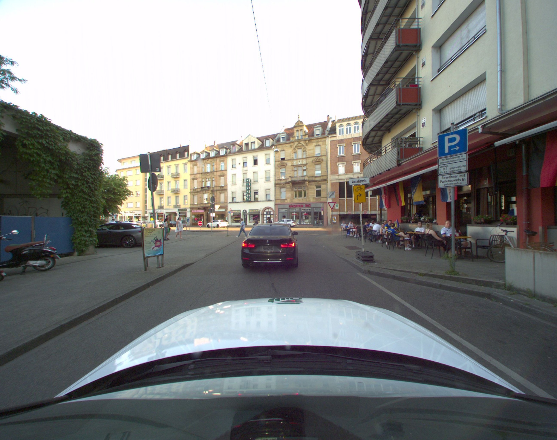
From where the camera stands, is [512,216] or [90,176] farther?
[90,176]

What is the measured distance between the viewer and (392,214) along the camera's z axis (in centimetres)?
1326

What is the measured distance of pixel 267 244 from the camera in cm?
599

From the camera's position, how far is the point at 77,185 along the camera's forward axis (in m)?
8.55

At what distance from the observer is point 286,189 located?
41.8 metres

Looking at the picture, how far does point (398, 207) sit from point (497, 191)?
6028mm

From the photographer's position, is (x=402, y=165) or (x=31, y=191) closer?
(x=31, y=191)

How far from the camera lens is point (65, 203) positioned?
28.7ft

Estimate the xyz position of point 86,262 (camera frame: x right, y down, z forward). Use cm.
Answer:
(-696, 153, 741)

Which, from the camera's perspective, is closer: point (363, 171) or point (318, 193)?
point (363, 171)

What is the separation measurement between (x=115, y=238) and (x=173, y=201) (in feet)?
153

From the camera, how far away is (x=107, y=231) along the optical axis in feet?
37.3

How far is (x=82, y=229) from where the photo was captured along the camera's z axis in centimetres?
874

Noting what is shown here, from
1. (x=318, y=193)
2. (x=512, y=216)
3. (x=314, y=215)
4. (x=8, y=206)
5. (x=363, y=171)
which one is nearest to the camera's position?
(x=512, y=216)

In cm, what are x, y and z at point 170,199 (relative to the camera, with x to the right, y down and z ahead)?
(-2908, -483, 5429)

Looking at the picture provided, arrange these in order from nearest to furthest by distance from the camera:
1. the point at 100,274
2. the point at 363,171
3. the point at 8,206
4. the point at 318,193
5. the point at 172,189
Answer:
the point at 100,274, the point at 8,206, the point at 363,171, the point at 318,193, the point at 172,189

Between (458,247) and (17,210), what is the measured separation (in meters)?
17.2

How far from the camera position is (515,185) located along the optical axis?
6.25 metres

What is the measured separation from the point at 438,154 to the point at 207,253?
938cm

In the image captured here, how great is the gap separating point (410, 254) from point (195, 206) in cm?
5044

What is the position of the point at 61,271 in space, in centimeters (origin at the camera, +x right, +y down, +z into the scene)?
(-634, 150, 597)

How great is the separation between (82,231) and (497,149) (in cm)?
1585

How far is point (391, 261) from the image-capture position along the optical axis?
23.1 feet
